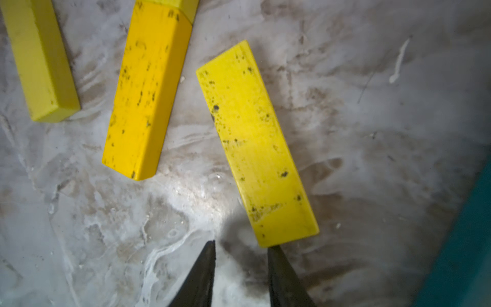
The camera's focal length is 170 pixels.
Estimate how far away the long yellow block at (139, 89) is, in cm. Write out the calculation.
Physical size ≈ 3.2 cm
Edges: (118, 84), (174, 97)
Size in the image = √((174 - 118)² + (97 - 84)²) = 57 px
Depth = focal length × physical size / size in the image = 170 × 3.2 / 57 = 9.5 cm
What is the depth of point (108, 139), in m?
0.103
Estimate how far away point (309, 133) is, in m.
0.089
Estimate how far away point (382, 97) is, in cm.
8.0
